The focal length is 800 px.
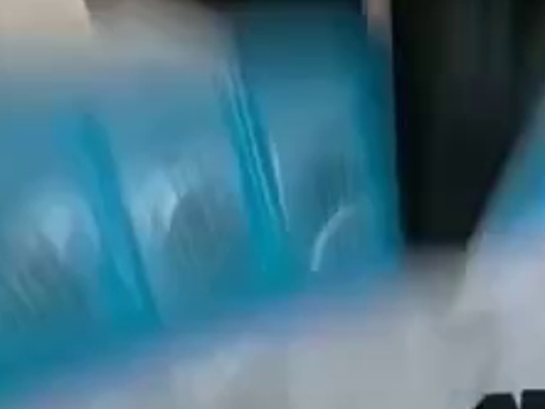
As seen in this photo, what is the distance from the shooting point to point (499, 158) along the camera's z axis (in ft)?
0.447

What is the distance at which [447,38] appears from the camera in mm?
134

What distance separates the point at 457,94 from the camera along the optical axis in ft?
0.442

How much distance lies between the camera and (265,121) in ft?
0.427

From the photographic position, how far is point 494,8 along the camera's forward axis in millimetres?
132

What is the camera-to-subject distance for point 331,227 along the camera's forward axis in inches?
5.43

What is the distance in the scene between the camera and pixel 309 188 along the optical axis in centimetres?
13.5

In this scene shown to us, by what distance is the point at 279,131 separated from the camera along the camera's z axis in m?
0.131

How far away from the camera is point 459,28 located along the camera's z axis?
0.133 m
